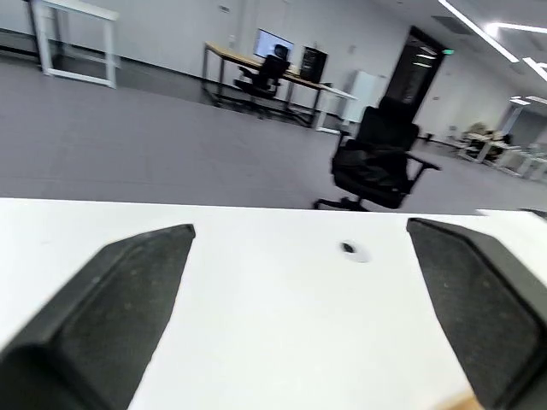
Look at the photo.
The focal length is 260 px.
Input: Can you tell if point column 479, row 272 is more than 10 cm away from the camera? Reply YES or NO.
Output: NO
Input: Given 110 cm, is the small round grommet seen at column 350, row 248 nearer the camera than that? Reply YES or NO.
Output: YES
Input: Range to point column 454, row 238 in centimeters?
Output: 7.3 cm
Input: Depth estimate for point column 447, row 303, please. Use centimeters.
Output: 7.5 cm
